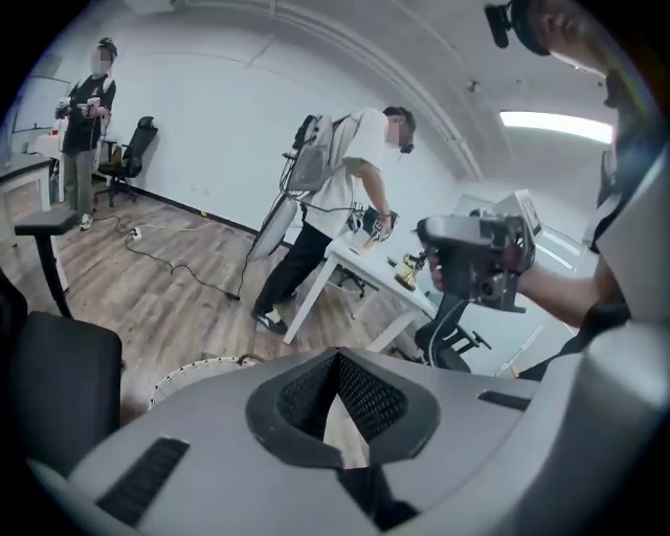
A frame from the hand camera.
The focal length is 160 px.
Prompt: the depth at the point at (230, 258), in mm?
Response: roughly 1448 millimetres

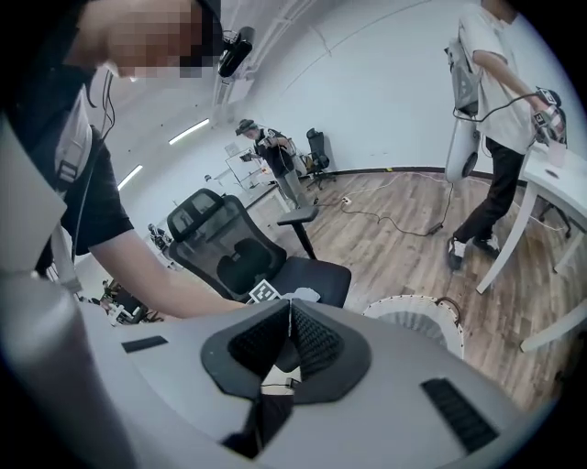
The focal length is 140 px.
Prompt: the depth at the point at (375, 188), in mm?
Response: roughly 1812 millimetres

